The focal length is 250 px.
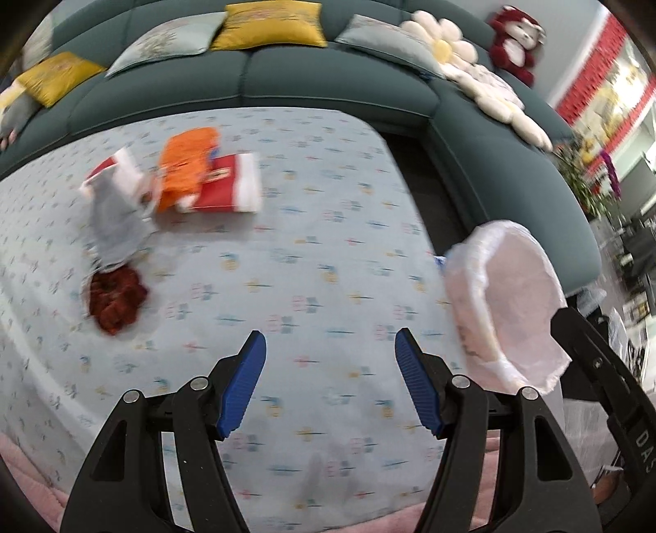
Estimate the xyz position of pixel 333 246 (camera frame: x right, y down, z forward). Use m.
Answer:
(0.005, -0.021, 0.260)

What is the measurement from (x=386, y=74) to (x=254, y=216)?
80.9 cm

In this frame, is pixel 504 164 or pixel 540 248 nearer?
pixel 540 248

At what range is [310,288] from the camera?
234 mm

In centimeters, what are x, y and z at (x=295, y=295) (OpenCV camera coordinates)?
(-3.0, 2.6, 22.8)

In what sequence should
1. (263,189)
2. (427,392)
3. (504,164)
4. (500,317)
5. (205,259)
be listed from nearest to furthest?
(427,392)
(205,259)
(263,189)
(500,317)
(504,164)

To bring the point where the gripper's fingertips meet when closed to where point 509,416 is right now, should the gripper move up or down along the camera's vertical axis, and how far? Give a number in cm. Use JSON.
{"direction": "down", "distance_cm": 1.7}

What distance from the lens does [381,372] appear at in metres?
0.21

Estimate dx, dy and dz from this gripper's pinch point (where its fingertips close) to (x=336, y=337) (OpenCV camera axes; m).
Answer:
(0.007, 0.027, 0.087)

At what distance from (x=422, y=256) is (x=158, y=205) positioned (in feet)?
0.97

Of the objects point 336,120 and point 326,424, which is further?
point 336,120

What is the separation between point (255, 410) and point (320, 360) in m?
0.07

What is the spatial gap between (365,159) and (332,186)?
84mm

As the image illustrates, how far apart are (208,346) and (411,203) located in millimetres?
291

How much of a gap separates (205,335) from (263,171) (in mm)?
204

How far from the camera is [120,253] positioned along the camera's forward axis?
0.564 ft

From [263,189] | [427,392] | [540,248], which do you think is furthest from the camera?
[540,248]

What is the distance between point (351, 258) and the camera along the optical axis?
25.8 centimetres

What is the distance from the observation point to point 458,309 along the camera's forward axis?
0.25 metres

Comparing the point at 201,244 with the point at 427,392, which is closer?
the point at 427,392

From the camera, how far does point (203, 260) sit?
22.4cm

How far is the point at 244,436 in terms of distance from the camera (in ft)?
0.53

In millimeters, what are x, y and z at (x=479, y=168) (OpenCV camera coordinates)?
(439, -289, 604)

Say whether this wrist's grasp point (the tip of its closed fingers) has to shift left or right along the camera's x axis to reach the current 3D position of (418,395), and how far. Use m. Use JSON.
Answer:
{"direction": "right", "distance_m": 0.035}

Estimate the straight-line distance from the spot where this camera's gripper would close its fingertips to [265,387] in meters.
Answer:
0.10

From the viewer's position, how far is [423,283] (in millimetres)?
262

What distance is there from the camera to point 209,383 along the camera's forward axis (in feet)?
0.24
